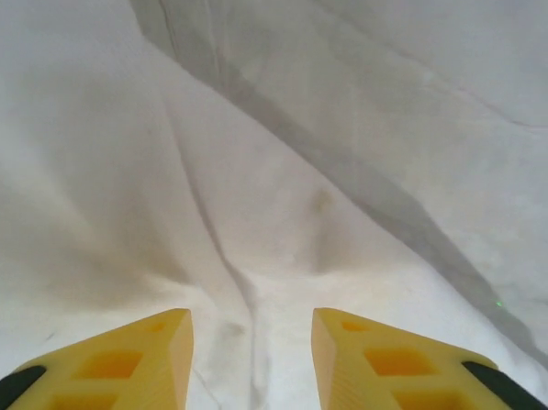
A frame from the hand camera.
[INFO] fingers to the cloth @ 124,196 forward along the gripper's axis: 2.4cm
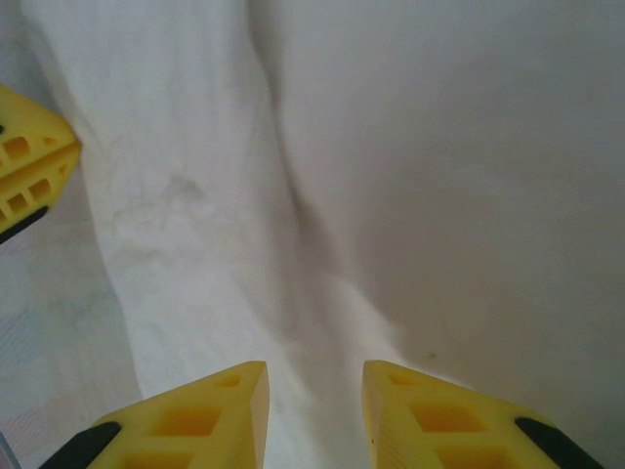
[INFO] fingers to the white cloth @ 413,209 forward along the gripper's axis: 2.5cm
